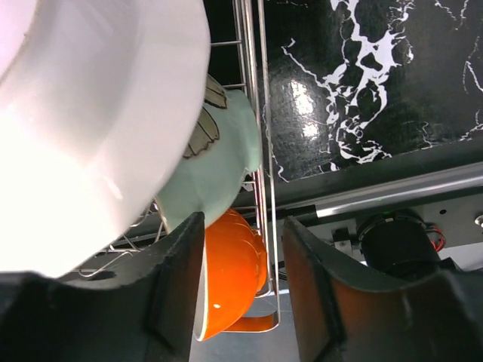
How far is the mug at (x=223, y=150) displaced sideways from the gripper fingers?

1.0cm left

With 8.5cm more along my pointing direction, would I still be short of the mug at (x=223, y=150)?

No

